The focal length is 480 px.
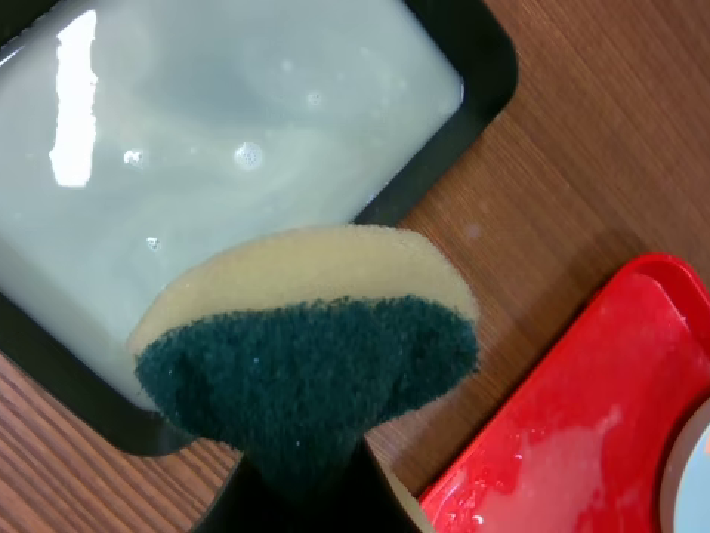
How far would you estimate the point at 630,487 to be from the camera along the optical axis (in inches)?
13.69

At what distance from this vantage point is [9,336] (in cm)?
18.2

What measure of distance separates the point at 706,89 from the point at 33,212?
441 millimetres

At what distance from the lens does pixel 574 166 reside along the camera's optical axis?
32.5cm

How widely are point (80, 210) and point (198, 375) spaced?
18.8 centimetres

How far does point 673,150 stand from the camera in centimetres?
35.6

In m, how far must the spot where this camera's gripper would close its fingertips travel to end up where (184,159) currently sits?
0.18

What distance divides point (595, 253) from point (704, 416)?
14.2 cm

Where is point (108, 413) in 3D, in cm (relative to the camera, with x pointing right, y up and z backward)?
(-10.9, -6.5, -20.2)

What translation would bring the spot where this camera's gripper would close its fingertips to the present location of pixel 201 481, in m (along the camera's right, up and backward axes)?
(-0.070, -0.078, -0.148)

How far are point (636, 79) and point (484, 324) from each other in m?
0.20

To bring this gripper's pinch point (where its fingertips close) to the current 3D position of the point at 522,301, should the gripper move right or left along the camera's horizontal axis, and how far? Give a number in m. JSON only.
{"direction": "right", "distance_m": 0.114}

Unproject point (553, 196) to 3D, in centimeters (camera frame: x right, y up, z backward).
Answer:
(12.6, 4.5, -31.9)

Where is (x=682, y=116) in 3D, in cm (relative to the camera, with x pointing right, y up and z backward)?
(23.0, 10.6, -35.9)

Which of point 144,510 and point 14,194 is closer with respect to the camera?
point 14,194

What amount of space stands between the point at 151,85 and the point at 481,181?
0.633ft

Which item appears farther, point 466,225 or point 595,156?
point 595,156

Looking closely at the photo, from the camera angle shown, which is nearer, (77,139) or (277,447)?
(277,447)

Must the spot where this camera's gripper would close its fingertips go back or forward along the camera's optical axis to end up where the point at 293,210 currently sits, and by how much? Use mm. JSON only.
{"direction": "forward", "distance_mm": 157}

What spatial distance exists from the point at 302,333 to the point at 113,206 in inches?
7.63

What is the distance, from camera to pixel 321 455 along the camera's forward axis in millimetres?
68

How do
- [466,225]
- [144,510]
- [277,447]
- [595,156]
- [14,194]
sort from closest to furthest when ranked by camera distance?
[277,447]
[14,194]
[144,510]
[466,225]
[595,156]

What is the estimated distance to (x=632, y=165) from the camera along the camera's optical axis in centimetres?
34.3

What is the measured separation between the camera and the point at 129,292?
223 mm

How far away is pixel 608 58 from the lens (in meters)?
0.33

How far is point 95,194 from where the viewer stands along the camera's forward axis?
8.52 inches

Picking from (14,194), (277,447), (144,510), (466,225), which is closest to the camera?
(277,447)
